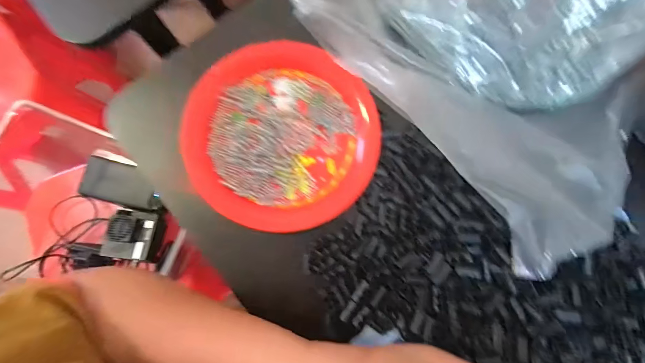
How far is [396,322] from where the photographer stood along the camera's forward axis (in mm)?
249

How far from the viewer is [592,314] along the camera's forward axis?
23.8 centimetres

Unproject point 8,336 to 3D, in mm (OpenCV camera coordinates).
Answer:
(-171, 84, 170)

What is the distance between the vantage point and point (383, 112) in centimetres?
27.7

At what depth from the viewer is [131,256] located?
488mm

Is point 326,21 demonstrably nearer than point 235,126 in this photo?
Yes

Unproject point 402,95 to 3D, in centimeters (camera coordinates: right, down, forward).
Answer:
(6.0, -6.4, 23.3)

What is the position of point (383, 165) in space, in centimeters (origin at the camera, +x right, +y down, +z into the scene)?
(5.5, -1.5, 27.9)

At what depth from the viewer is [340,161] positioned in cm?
28.2

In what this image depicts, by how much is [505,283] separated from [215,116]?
10.91 inches

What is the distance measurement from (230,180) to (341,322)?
15.0cm

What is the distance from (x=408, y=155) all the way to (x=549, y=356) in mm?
187

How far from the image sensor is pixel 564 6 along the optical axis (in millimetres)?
249

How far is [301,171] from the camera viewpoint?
27.9 cm

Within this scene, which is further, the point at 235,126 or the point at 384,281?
the point at 235,126

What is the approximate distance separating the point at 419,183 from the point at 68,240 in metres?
0.60

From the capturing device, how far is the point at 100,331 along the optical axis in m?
0.20

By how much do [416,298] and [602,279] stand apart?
0.14 m

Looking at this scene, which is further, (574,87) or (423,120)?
(574,87)

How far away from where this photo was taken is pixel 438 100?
0.24 m

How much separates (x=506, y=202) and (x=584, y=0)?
175mm
